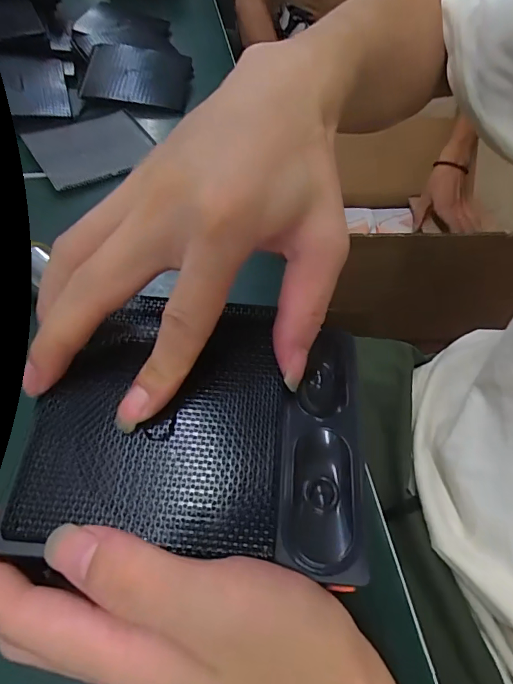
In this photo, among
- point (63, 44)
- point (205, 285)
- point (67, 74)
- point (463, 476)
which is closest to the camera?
point (205, 285)

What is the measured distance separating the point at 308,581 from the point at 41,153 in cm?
42.4

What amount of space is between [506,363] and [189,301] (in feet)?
0.936

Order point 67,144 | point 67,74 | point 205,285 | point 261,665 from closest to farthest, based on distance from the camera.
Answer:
point 261,665, point 205,285, point 67,144, point 67,74

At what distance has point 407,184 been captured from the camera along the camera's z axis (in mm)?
895

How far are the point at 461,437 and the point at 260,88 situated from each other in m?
0.329

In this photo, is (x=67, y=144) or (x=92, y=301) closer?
(x=92, y=301)

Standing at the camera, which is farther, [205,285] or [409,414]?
[409,414]

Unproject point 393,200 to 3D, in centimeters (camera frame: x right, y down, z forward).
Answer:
(28.9, -30.0, 93.0)

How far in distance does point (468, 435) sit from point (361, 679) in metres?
0.281

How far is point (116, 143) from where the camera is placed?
43.2 cm

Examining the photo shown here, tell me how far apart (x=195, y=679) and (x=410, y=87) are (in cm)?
36.3

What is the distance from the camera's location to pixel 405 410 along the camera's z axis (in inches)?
18.17

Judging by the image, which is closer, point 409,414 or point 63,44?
point 409,414

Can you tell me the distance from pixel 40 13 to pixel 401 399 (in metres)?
0.605

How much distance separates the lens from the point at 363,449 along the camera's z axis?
437mm

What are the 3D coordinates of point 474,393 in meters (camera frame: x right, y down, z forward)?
(0.190, 0.045, 0.382)

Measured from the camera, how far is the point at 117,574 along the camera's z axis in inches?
5.40

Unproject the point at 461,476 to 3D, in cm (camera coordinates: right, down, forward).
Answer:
(17.9, 11.7, 38.3)

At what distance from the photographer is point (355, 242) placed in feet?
1.979

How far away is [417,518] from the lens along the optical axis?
0.395 meters

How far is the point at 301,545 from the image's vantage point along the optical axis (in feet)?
0.545

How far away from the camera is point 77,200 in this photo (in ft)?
1.354
